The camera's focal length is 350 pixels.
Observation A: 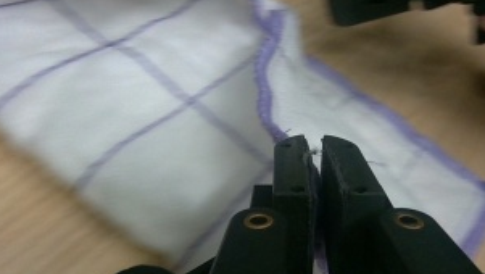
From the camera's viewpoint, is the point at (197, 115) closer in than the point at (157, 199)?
No.
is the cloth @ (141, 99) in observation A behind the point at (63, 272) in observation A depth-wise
Yes.
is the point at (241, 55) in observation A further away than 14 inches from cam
No.
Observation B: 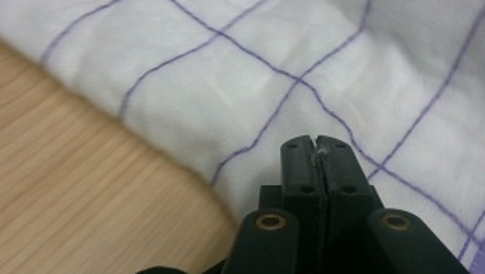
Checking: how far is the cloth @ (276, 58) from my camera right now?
6.0 inches.
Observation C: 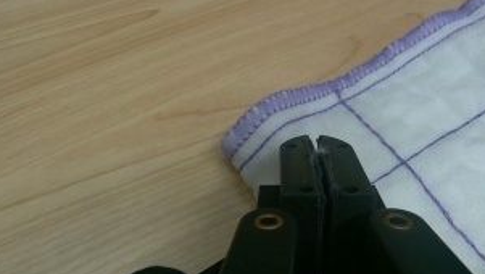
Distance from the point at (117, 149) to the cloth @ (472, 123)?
5.5 inches.
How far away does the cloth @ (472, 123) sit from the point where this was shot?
5.3 inches.
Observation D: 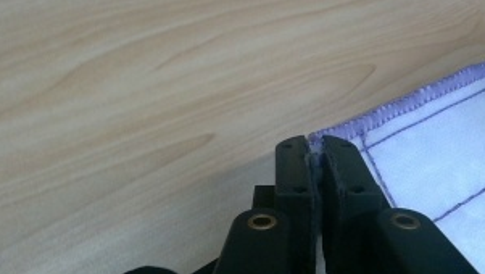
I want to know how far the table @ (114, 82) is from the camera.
6.9 inches.
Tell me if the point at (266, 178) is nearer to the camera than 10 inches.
Yes.
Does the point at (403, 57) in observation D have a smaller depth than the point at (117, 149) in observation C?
No.
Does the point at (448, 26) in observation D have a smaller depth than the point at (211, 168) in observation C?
No.
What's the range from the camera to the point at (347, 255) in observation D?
2.9 inches.
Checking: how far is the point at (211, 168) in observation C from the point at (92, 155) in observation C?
1.6 inches.
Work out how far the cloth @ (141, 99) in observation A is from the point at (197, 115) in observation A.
1.0 inches.
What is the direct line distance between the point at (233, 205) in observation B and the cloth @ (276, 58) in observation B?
2.7 inches.
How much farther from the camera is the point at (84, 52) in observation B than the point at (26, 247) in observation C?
1.8 inches.
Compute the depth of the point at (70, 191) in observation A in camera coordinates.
5.3 inches.
